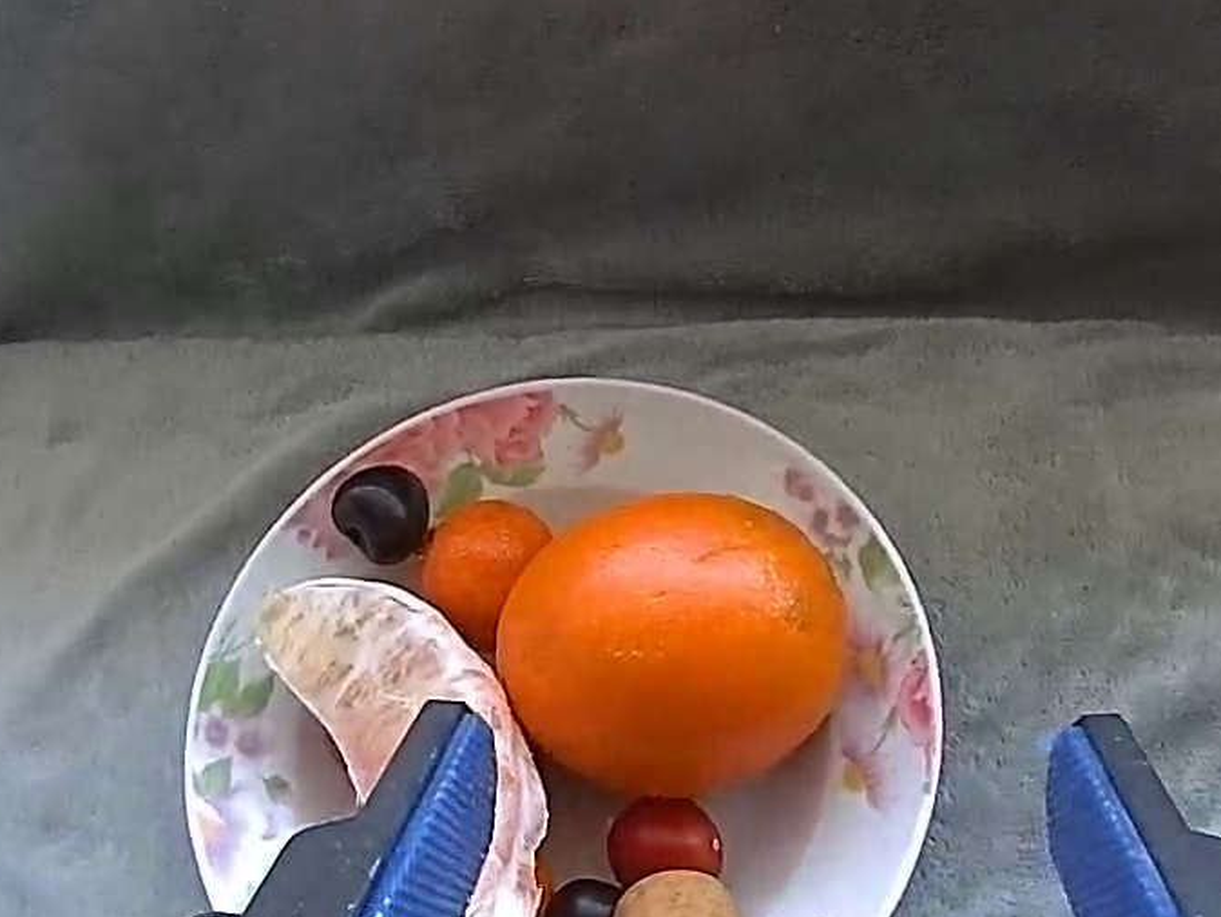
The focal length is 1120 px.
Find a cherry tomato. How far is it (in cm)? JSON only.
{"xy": [660, 834], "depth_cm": 23.1}
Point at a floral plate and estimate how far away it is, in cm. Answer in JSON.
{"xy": [821, 841], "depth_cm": 23.0}
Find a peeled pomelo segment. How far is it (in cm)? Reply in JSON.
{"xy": [348, 646], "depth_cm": 23.0}
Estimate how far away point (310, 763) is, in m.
0.25
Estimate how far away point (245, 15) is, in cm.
26.1
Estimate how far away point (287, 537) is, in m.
0.27
